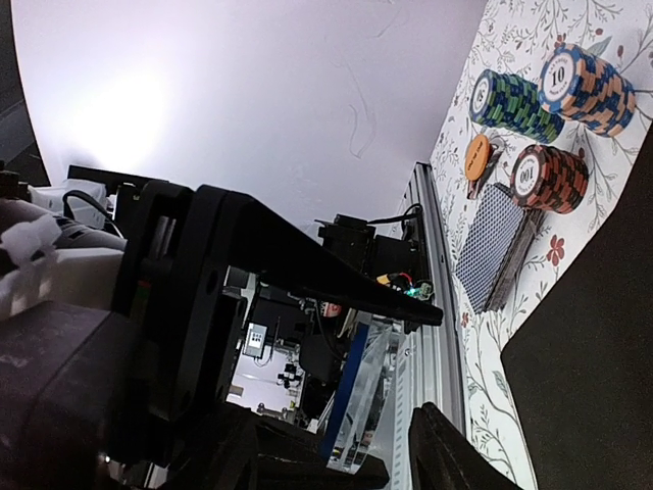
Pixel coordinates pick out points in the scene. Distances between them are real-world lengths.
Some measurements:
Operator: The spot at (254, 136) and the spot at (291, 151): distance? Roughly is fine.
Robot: 8 centimetres.
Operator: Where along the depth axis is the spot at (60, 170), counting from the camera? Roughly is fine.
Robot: 73 centimetres.
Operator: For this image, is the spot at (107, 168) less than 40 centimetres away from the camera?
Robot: No.
